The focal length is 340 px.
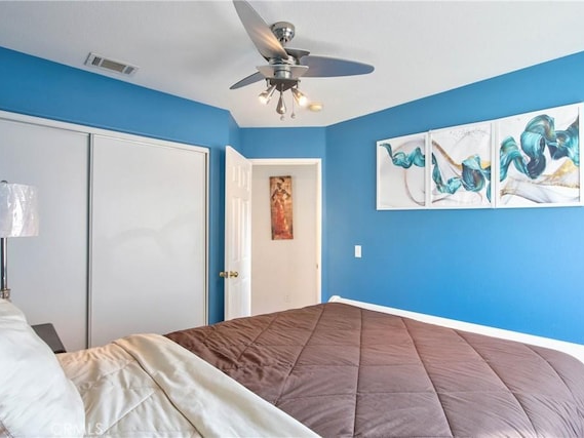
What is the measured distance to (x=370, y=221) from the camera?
3178 millimetres

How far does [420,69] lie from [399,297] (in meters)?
1.82

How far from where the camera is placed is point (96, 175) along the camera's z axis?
2375 mm

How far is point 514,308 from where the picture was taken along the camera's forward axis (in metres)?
2.27

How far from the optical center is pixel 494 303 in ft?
7.75

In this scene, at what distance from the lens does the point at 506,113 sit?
2.32 metres

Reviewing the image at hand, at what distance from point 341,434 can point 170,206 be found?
230 centimetres

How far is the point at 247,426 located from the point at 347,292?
102 inches

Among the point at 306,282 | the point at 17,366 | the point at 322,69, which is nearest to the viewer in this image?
the point at 17,366

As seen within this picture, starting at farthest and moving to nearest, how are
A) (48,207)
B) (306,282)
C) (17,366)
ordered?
(306,282) → (48,207) → (17,366)

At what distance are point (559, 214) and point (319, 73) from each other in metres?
1.71

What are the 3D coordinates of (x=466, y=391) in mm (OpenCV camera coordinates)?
(549, 542, 1059)

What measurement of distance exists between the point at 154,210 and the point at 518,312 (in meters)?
2.72

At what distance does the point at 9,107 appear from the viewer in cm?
200

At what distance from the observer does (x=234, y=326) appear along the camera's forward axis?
1822 mm

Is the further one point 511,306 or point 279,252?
point 279,252

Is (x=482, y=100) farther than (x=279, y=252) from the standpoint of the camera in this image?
No

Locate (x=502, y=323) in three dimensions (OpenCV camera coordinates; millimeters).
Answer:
(1452, 722, 2323)

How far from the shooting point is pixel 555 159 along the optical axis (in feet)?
6.86

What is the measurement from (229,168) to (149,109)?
2.50 ft

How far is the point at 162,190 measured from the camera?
107 inches

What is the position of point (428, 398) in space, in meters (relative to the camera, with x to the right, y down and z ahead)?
(0.41, 0.54, 1.02)

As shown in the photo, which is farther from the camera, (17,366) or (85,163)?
(85,163)
